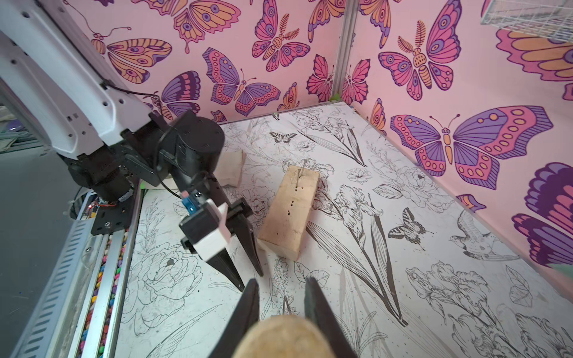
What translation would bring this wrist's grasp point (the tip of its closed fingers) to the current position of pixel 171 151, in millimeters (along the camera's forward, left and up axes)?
(184, 154, 82)

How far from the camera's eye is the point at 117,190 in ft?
1.50

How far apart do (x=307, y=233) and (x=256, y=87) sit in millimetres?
563

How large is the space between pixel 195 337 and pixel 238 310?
32.0cm

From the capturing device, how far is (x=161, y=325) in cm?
31.9

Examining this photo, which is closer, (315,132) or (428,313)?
(428,313)

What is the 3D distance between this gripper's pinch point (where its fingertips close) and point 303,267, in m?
0.30

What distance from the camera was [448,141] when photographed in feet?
1.63

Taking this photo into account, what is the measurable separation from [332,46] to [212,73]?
1.479 ft

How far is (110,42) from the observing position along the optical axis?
21.74 inches

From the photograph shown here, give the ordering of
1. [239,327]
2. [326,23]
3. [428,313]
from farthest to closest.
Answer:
1. [326,23]
2. [428,313]
3. [239,327]

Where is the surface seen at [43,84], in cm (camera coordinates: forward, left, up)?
(28.7, 34.0, 12.2)

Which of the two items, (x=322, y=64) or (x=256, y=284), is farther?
(x=322, y=64)

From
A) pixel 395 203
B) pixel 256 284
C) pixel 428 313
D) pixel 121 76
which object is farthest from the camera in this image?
pixel 121 76

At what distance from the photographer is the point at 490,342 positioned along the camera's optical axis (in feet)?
0.99

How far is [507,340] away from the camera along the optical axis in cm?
30.3

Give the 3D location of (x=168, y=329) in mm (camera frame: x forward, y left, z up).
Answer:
(315, 176, -224)

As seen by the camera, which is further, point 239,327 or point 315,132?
point 315,132

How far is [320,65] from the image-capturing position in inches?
31.08

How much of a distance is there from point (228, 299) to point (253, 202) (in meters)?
0.20

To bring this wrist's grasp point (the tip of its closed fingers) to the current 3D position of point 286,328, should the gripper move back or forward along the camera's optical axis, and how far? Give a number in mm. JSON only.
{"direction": "back", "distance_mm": 29}

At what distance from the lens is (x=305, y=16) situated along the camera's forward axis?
666 millimetres

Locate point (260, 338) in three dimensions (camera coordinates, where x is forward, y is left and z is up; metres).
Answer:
(0.063, 0.006, -0.047)

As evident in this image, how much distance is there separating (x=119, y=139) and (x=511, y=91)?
663 millimetres

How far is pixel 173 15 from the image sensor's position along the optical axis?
0.56 m

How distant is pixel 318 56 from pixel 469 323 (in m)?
0.80

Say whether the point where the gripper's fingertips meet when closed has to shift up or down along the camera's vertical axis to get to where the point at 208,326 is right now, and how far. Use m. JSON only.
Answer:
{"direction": "down", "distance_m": 0.170}
